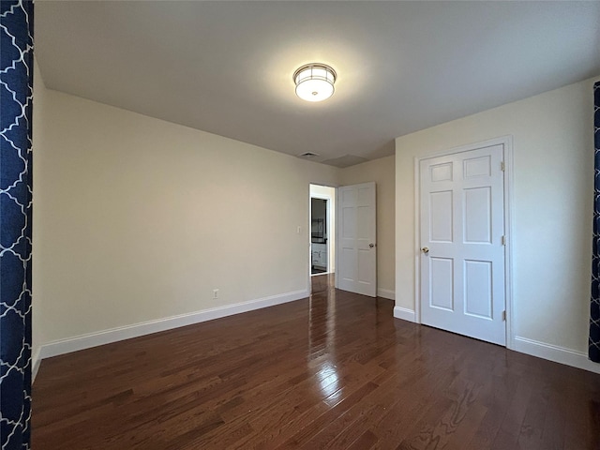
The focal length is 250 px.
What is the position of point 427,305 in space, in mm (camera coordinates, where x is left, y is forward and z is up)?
(-1622, 3180, -1023)

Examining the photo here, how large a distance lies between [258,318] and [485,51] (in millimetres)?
3605

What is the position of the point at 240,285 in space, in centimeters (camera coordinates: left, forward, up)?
(89, 373, -91)

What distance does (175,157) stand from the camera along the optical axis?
3.14 metres

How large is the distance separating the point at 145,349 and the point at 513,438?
3.02 metres

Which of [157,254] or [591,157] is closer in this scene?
[591,157]

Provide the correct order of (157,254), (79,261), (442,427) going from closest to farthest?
(442,427) < (79,261) < (157,254)

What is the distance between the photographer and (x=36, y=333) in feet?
7.18

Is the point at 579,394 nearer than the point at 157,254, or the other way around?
the point at 579,394

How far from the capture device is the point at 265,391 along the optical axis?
6.16 ft

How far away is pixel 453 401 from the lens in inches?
69.6

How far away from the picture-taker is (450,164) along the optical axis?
3.01m

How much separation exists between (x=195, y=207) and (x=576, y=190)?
3998mm

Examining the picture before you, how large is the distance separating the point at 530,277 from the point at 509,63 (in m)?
1.95

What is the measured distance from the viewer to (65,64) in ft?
6.55

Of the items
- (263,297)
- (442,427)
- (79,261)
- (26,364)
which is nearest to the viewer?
(26,364)

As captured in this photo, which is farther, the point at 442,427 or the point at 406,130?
the point at 406,130

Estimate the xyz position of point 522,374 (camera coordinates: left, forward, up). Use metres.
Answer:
(-1.88, 2.10, -1.26)

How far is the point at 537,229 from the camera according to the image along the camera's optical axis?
7.93 ft

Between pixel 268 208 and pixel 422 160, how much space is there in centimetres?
236

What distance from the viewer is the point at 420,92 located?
2.35m

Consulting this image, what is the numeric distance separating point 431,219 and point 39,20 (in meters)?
3.88

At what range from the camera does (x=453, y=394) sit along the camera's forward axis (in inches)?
72.7
